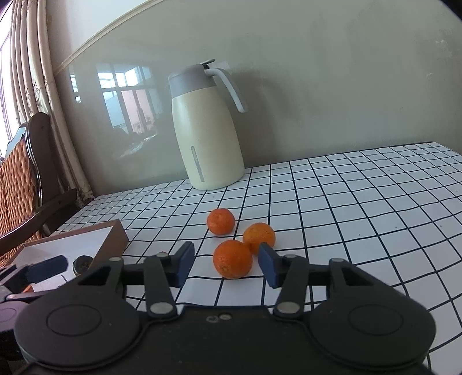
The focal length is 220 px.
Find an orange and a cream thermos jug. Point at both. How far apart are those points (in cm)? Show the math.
Orange: pixel (233, 259), depth ≈ 20.8 cm
Cream thermos jug: pixel (202, 121), depth ≈ 41.4 cm
Gap in the image plane ≈ 22.0 cm
Depth gap = 41.4 - 20.8 = 20.6 cm
Distance = √(gap in the image plane² + depth gap²) = √(22.0² + 20.6²) = 30.1 cm
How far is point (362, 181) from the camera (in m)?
0.334
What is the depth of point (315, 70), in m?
0.428
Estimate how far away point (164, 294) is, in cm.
6.4
